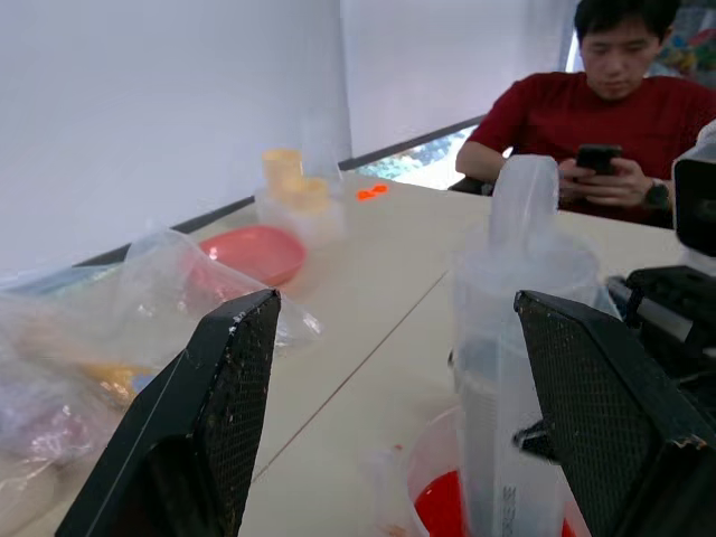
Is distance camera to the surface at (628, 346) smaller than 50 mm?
No.
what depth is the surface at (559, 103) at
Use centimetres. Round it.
105 cm.
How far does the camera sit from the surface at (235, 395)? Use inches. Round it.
3 in.
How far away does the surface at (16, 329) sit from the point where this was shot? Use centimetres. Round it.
37 cm.
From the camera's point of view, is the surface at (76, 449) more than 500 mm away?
No.
